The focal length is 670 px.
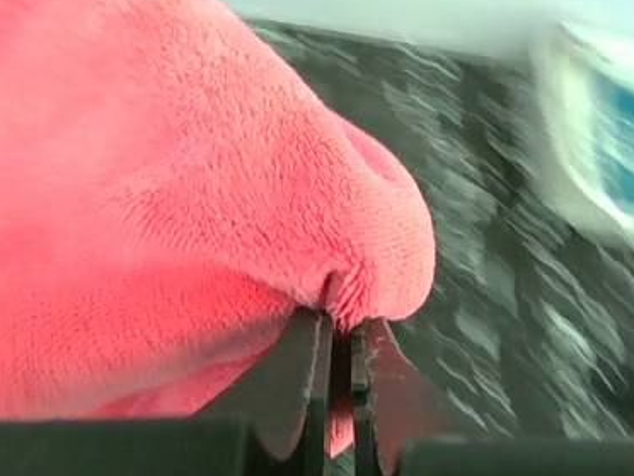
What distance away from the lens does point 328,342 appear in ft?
0.369

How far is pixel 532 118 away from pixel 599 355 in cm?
29.6

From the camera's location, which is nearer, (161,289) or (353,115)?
(161,289)

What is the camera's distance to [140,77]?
0.143m

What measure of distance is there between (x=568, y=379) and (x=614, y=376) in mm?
71

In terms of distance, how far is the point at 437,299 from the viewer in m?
0.673

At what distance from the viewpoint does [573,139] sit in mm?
799

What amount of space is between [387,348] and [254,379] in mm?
25

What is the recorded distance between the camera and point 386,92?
73.2 centimetres

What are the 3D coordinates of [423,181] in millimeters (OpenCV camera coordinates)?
(116, -61, 714)

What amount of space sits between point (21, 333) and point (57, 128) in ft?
0.150

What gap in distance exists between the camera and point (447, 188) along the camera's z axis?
0.725 metres

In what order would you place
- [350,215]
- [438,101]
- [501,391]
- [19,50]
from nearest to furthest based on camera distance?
[350,215] < [19,50] < [501,391] < [438,101]

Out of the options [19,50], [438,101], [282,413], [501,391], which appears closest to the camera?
[282,413]

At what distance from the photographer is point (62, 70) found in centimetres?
15.1

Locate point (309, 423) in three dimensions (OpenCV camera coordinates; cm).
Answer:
(-0.1, 2.2, 7.8)

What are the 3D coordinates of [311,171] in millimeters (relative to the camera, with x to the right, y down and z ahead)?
(-1, -13, 128)

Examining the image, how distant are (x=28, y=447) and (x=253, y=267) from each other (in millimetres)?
95

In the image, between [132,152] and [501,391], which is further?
[501,391]

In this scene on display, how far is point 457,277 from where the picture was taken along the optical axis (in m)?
0.692

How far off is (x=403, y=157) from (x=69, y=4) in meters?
0.583

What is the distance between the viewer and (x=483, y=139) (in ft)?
2.531

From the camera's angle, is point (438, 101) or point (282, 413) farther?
point (438, 101)
